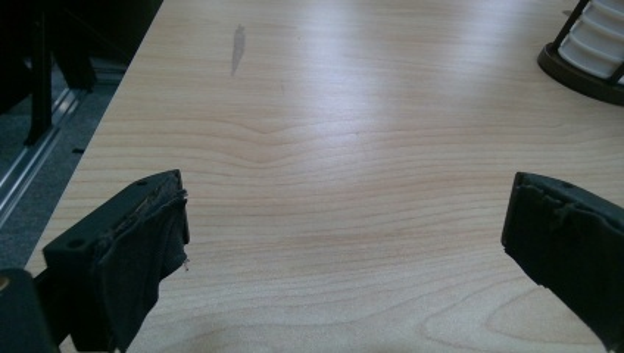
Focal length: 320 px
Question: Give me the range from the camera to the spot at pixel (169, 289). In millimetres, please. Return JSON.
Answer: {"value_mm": 120}

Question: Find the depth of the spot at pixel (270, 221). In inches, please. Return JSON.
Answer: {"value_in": 5.8}

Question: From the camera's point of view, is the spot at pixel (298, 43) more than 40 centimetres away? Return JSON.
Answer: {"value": false}

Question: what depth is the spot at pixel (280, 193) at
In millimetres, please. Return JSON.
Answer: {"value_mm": 159}

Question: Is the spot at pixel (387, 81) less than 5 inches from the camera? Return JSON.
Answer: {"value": false}

